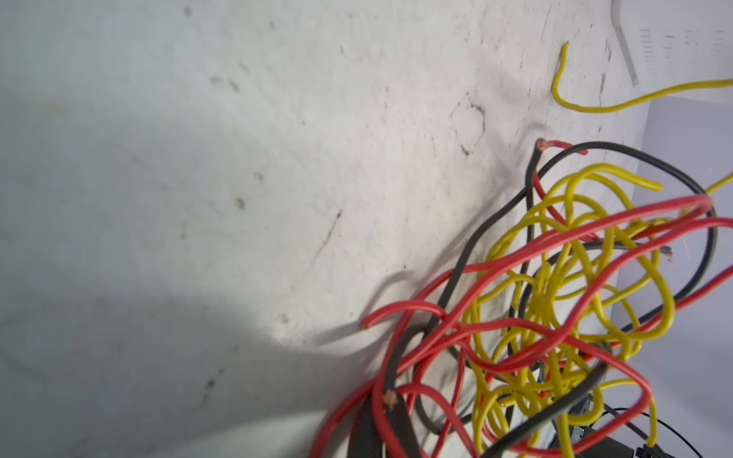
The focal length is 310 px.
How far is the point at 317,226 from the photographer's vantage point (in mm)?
75

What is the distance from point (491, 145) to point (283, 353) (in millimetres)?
108

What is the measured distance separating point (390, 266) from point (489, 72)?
3.23 inches

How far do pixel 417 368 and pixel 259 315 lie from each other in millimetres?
60

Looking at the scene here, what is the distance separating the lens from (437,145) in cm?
10.2

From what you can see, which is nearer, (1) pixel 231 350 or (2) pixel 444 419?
(1) pixel 231 350

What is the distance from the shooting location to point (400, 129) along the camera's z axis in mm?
89

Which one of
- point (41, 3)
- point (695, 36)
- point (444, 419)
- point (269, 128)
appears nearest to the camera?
point (41, 3)

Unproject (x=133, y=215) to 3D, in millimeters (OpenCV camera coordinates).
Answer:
(-37, -2, 52)

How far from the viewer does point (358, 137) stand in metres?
0.080

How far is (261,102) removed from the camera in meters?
0.062

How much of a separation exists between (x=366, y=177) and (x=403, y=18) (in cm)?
4.1

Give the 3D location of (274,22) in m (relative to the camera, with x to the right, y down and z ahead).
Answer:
(-0.017, -0.037, 0.062)

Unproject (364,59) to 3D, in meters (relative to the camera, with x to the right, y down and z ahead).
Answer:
(0.000, -0.039, 0.077)

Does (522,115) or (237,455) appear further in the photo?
(522,115)

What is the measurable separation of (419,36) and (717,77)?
0.335m

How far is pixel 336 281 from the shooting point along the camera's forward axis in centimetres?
8.2

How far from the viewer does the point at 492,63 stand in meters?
0.119

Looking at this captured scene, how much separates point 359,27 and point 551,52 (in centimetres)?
13.7

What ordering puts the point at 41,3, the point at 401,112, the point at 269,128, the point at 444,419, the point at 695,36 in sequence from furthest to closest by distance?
the point at 695,36 → the point at 444,419 → the point at 401,112 → the point at 269,128 → the point at 41,3

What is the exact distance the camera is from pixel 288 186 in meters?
0.068

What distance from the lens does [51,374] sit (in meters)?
0.048
